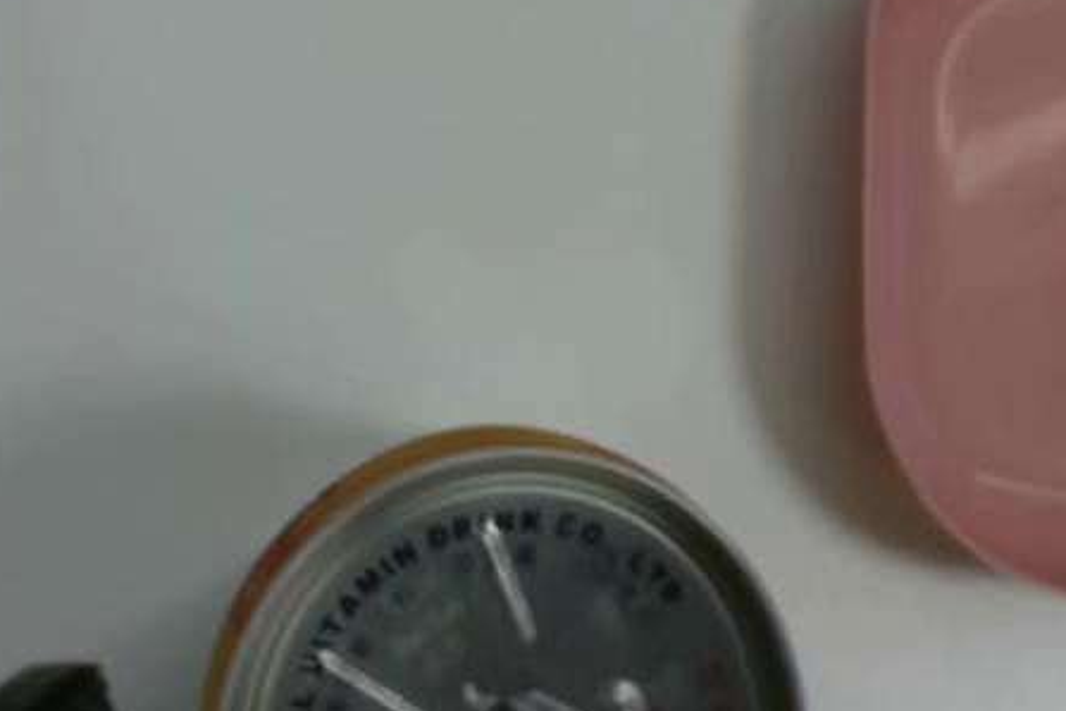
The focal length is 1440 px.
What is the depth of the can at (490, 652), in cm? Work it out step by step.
Actual size: about 5.7 cm
Opposite edges: (211, 652), (788, 652)
Size in the image = 788 - 211 = 577 px
Distance = focal length * actual size / size in the image = 1440 * 5.7 / 577 = 14.2 cm
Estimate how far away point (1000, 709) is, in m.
0.239
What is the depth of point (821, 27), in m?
0.254
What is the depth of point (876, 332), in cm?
23.5
